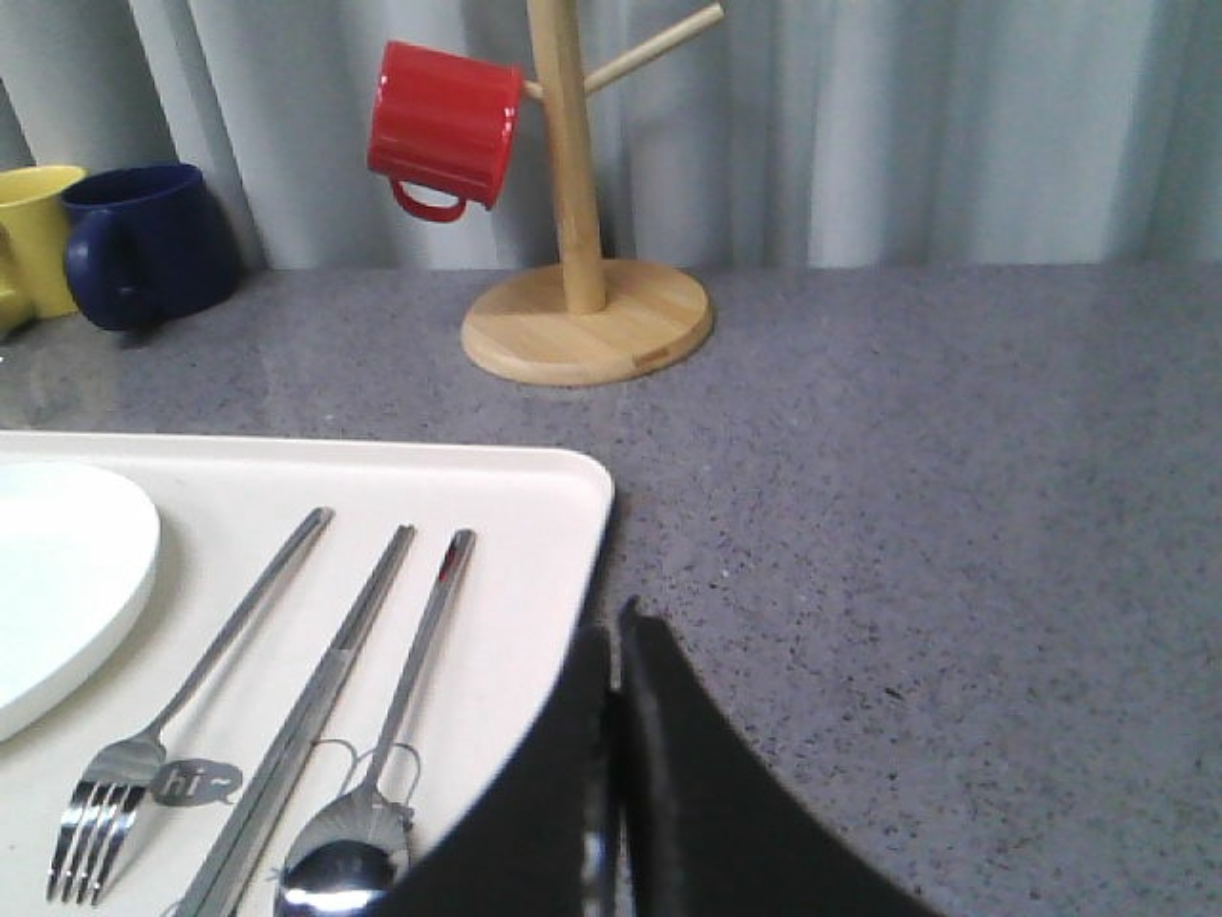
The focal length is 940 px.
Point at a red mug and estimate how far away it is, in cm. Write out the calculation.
Location: (443, 128)
Opposite edges: (373, 121), (509, 151)
Apparent size = √((509 - 373)² + (151 - 121)²) = 139 px
Physical size ≈ 6.6 cm
Depth = focal length × physical size / apparent size = 940 × 6.6 / 139 = 44.6 cm
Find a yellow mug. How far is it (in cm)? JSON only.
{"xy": [35, 291], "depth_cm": 62.3}
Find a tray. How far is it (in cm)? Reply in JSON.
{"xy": [231, 495], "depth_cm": 43.8}
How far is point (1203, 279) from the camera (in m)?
0.56
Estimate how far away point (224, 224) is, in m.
0.64
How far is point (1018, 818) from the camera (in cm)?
27.5
